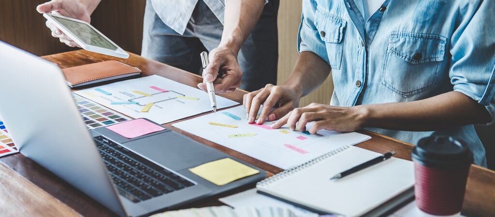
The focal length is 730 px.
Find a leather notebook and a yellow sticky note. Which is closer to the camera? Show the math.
Leather notebook: at (98, 73), depth ≈ 152.0 cm
Yellow sticky note: at (223, 171), depth ≈ 101.7 cm
Depths: 101.7 < 152.0
Closer: yellow sticky note
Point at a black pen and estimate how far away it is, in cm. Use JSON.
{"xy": [364, 165], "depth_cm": 100.4}
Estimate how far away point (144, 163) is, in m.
1.03
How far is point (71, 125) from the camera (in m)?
0.88
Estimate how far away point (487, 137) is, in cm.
144.2
